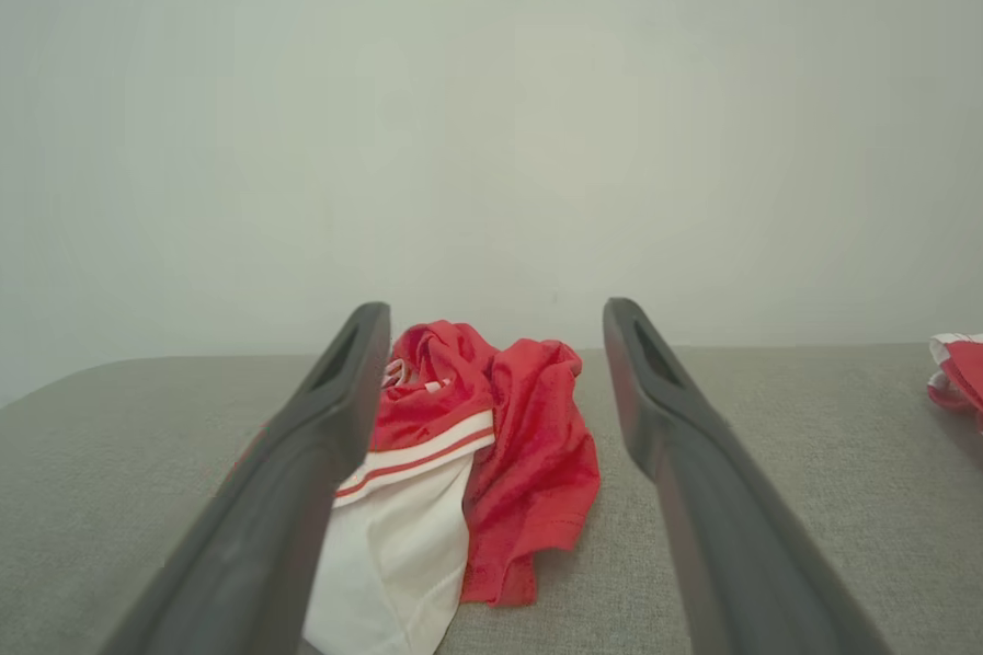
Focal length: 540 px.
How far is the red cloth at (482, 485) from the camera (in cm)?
27.4
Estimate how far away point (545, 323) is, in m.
0.674
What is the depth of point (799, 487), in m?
0.301
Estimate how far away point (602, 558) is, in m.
0.270
